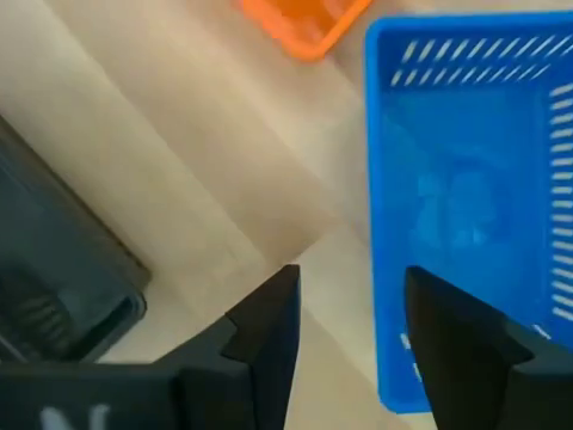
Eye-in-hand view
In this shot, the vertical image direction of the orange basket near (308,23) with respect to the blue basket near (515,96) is up.
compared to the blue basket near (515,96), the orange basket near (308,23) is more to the left in this shot.
